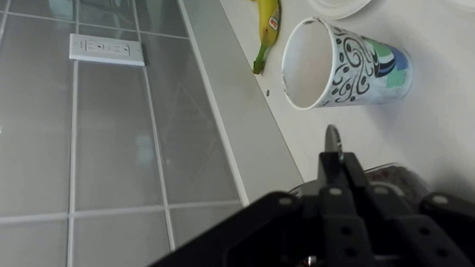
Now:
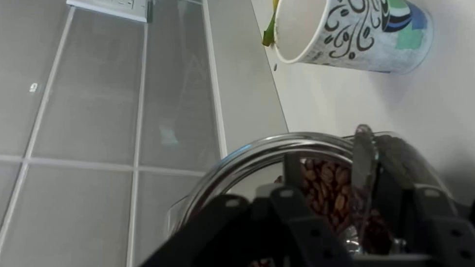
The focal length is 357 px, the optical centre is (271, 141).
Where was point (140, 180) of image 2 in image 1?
[172, 217]
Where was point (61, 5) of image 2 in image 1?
[64, 60]
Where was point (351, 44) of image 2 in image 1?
[352, 91]
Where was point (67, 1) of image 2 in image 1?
[70, 56]
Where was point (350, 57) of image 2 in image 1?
[351, 100]
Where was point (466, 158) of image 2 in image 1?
[453, 172]
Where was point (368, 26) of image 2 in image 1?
[364, 76]
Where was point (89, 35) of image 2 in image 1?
[96, 86]
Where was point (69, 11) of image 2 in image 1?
[74, 65]
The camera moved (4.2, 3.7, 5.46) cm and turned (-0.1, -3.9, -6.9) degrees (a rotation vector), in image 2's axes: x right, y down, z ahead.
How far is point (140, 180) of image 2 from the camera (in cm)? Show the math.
In image 1: (172, 217)
Lens distortion: small
Corrected for the turn = (172, 217) rotated by (0.1, 3.9, 6.9) degrees = (190, 204)
Parallax in x = 190 − 140 = 50 px
Pixels from centre = 190 − 271 = -81 px
Depth = (focal length × move right − pixels from centre × move ahead) / parallax = (357 × 4.2 − (-81) × 5.46) / 50 = (1499.4 − (-442.26)) / 50 = 1941.66 / 50 = 38.8 cm
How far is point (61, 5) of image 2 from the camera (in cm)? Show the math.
In image 1: (64, 60)
Lens distortion: small
Corrected for the turn = (64, 60) rotated by (0.1, 3.9, 6.9) degrees = (106, 40)
Parallax in x = 106 − 61 = 45 px
Pixels from centre = 106 − 271 = -165 px
Depth = (focal length × move right − pixels from centre × move ahead) / parallax = (357 × 4.2 − (-165) × 5.46) / 45 = (1499.4 − (-900.9)) / 45 = 2400.3 / 45 = 53.3 cm
